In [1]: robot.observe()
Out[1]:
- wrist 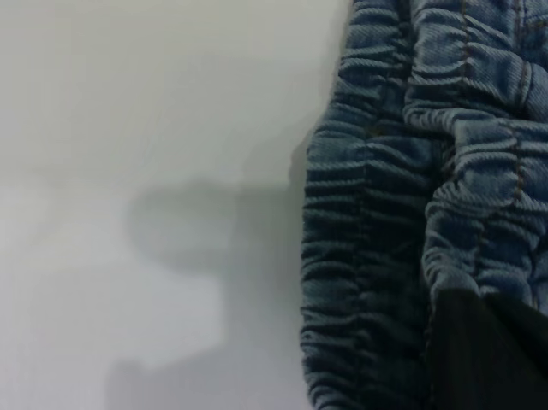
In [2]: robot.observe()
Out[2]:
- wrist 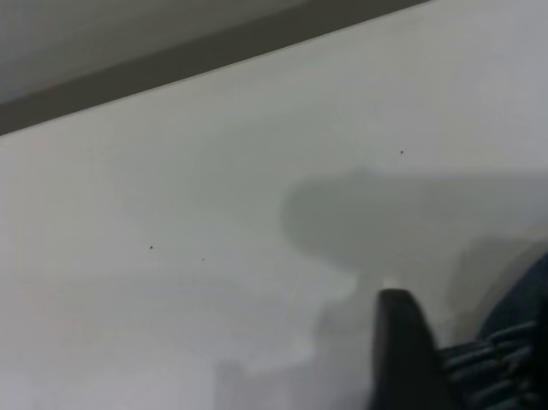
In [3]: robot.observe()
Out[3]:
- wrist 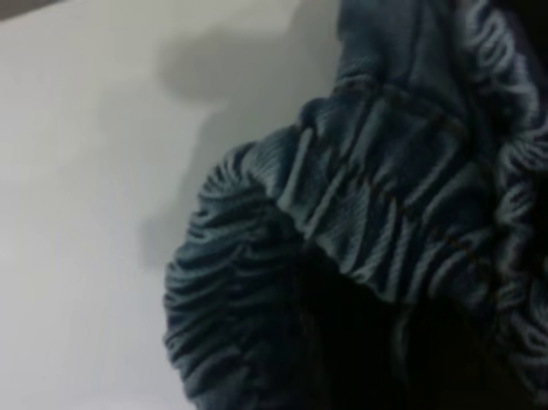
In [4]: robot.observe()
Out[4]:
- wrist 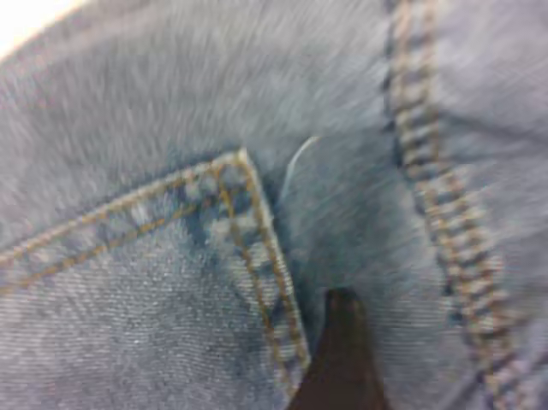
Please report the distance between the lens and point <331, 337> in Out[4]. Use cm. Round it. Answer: 10
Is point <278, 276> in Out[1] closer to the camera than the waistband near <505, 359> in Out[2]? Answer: no
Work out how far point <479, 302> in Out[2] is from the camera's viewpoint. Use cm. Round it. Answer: 16
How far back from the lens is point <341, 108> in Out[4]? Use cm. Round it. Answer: 12
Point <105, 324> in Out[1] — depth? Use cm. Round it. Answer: 18
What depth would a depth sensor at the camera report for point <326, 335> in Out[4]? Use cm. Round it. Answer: 10
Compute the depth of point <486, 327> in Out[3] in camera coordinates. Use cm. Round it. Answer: 12
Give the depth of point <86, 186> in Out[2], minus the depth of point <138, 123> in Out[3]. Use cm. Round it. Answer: -4
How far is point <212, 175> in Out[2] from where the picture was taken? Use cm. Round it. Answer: 18
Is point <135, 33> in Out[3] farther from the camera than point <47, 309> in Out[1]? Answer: yes
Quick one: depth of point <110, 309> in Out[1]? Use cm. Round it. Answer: 19
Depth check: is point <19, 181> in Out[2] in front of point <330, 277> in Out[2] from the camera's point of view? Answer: no
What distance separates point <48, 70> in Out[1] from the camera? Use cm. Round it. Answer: 19
